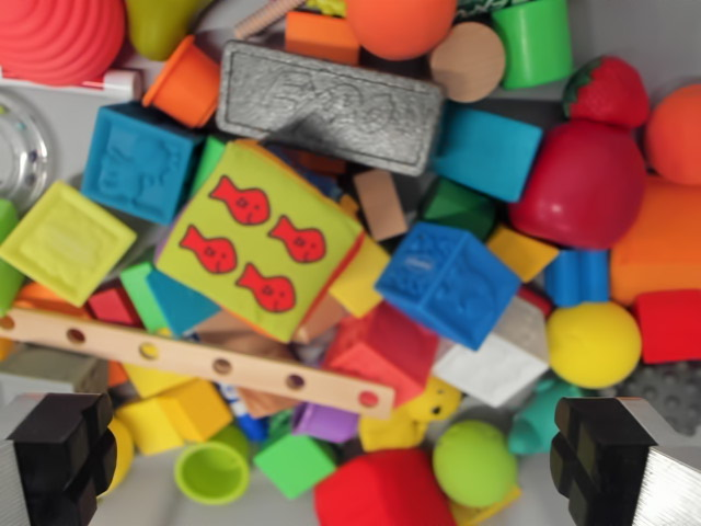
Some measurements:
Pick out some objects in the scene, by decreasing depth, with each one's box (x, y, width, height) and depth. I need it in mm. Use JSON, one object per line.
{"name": "green cup", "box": [174, 426, 76, 79], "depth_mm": 457}
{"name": "yellow square block", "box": [115, 398, 69, 57], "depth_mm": 434}
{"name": "yellow square block", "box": [123, 364, 71, 35], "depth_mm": 420}
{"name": "yellow square block", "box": [158, 379, 74, 63], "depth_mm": 415}
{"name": "green ball", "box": [433, 421, 85, 86], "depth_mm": 398}
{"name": "red block", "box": [314, 449, 142, 77], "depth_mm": 389}
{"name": "wooden strip with holes", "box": [0, 308, 394, 111], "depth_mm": 382}
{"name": "red block", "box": [633, 289, 68, 75], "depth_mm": 377}
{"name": "blue block", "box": [544, 250, 66, 57], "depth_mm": 372}
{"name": "yellow square block", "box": [329, 237, 61, 81], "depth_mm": 366}
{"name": "yellow ball", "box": [547, 302, 95, 87], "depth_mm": 365}
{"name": "blue block", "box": [147, 271, 73, 64], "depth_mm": 365}
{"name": "yellow square block", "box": [486, 226, 73, 57], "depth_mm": 361}
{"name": "red block", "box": [323, 302, 115, 103], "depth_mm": 359}
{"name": "orange ball", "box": [645, 84, 56, 101], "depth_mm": 336}
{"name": "blue block", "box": [433, 103, 110, 100], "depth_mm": 334}
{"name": "blue block", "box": [81, 104, 122, 121], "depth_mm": 329}
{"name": "blue block", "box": [376, 222, 144, 128], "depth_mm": 314}
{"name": "gray metal eraser block", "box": [217, 41, 228, 134], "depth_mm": 309}
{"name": "orange ball", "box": [347, 0, 110, 60], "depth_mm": 284}

